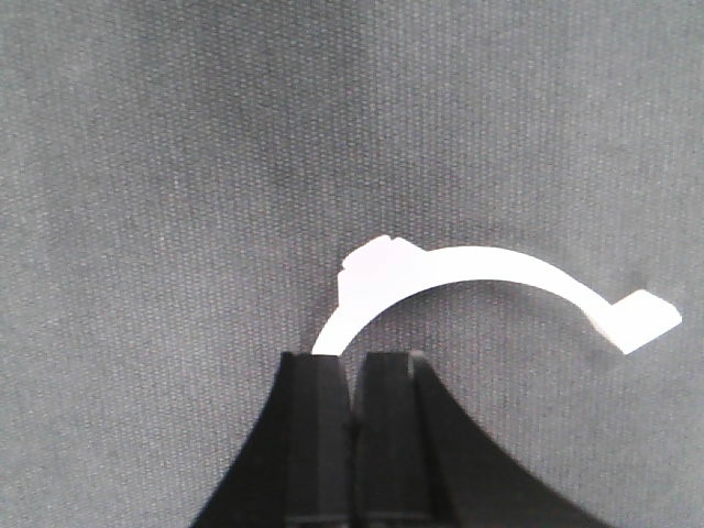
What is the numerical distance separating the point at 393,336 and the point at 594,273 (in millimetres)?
70

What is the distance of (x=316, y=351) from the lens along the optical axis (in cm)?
17.4

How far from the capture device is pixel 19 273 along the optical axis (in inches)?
7.28

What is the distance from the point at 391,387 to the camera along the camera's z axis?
97mm

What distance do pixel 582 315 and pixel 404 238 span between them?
6.7 cm

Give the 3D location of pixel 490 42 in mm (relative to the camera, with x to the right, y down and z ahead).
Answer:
(41, -61, 163)

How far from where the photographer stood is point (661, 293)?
0.18 m

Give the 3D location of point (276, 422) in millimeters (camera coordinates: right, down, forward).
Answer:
(-12, 28, 87)

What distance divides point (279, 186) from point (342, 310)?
47mm

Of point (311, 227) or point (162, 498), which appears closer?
point (311, 227)

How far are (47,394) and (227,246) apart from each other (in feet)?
0.28

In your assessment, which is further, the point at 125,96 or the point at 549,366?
the point at 549,366

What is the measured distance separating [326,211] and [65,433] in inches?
4.94

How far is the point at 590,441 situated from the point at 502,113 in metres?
0.12

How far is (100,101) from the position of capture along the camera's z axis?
0.559 ft

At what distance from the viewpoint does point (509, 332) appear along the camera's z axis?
18.8 centimetres

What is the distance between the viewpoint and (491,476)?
0.07m

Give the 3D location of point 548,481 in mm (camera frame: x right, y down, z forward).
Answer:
(71, 85, 199)

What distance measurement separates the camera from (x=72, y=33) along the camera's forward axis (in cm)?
16.6

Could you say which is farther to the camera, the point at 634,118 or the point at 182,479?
the point at 182,479

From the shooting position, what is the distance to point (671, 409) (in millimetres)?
190
